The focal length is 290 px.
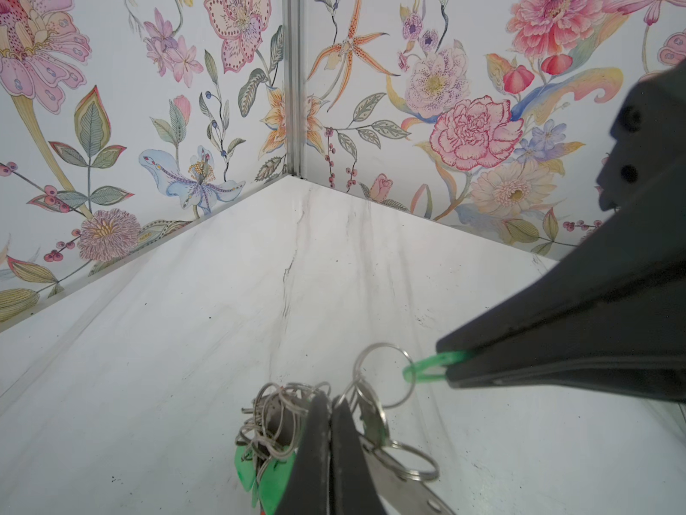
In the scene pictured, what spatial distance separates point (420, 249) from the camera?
52.8 centimetres

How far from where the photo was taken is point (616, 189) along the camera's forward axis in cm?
11.0

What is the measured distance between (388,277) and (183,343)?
298mm

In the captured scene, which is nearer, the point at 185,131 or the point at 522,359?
the point at 522,359

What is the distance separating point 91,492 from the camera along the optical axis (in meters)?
0.23

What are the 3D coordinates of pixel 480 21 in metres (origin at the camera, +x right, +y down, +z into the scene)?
(0.231, -0.372, 0.489)

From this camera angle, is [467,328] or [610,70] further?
[610,70]

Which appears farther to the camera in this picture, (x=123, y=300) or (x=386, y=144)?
(x=386, y=144)

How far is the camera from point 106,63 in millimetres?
365

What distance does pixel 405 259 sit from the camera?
0.50 m

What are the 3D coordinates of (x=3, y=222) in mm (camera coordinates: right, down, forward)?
(-413, -40, 327)

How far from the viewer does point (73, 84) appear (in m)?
0.34

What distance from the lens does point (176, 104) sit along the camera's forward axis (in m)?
0.46

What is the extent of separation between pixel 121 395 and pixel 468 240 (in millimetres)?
566

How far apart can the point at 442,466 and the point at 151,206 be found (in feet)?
1.77

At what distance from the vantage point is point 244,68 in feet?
1.84

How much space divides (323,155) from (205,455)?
0.65 m

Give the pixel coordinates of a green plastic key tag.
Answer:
(428, 365)
